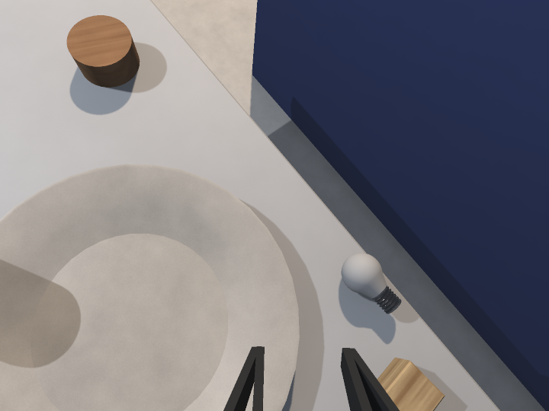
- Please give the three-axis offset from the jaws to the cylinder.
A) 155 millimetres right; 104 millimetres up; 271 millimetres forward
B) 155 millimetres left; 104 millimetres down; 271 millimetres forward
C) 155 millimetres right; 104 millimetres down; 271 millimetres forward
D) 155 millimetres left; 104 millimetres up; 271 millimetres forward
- D
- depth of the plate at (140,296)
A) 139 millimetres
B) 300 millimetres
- B
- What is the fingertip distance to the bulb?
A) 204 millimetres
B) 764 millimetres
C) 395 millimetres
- A
